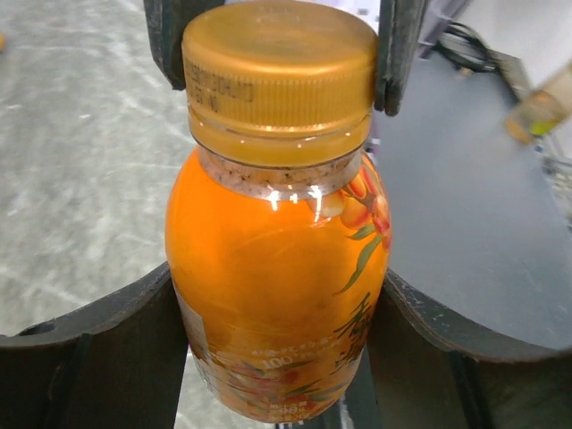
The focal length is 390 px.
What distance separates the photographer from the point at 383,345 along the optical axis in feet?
0.346

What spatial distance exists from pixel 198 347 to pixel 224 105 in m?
0.074

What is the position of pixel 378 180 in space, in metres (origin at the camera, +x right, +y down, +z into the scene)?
(0.023, -0.009, 0.097)

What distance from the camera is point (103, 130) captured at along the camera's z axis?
439 mm

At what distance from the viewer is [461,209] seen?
1.820 ft

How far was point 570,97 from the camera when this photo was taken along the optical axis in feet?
1.974

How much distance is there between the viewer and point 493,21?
0.877 metres

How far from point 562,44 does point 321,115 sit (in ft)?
4.345

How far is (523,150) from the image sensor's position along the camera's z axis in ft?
2.223

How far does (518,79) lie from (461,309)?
0.570m

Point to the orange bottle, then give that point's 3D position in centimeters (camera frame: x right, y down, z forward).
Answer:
(278, 296), at (-0.2, 1.8, 8.6)

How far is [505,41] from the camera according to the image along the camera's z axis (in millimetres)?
861

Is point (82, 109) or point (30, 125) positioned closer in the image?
point (30, 125)

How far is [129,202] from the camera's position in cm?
40.9

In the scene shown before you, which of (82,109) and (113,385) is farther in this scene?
(82,109)

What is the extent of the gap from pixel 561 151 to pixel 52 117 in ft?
2.707

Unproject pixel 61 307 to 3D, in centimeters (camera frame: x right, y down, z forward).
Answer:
(-19.8, 8.2, 34.3)

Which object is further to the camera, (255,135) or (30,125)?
(30,125)
